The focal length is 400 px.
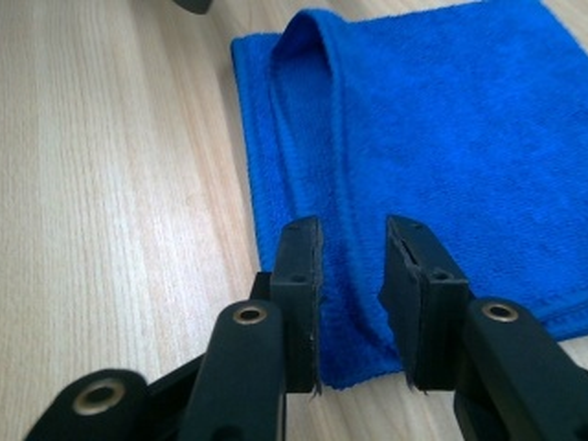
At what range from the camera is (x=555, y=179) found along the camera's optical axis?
14.5 cm

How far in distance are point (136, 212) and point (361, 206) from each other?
8.7 centimetres

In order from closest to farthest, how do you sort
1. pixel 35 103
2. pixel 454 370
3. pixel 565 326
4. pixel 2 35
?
pixel 454 370 → pixel 565 326 → pixel 35 103 → pixel 2 35

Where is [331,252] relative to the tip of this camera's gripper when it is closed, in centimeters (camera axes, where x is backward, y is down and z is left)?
(-1.3, 0.4, 0.4)

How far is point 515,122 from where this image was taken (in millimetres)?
160

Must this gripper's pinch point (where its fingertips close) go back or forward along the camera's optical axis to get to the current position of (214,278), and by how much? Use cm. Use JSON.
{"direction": "forward", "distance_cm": 3.3}

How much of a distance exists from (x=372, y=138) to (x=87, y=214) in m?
0.12

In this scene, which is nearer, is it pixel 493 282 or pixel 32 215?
pixel 493 282

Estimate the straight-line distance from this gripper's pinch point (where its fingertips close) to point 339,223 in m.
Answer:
0.02

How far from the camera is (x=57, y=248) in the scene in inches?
6.03

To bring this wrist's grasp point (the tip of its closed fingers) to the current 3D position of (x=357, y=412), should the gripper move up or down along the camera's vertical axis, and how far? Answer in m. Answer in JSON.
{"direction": "down", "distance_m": 0.053}

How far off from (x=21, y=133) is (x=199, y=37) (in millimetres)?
94

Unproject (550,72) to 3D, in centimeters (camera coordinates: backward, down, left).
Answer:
(-16.9, -6.6, -11.3)

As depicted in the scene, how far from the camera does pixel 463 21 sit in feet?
0.60

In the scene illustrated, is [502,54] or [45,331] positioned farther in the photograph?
[502,54]

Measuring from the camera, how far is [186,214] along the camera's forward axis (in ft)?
0.52

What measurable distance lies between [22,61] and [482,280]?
0.23m

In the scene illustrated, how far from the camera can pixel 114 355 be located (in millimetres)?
134

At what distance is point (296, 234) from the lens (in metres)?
0.09

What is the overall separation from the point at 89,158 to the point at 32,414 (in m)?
0.10

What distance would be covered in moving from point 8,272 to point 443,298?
152mm

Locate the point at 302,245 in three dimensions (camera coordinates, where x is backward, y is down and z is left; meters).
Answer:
(-0.084, 0.005, -0.002)

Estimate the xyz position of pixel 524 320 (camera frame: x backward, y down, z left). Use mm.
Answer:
(-63, 16, -38)

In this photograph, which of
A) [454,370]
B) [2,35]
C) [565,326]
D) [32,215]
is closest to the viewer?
[454,370]

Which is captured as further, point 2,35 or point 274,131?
point 2,35

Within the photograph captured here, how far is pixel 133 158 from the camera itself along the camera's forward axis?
6.76 inches

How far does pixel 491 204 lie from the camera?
13.7 cm
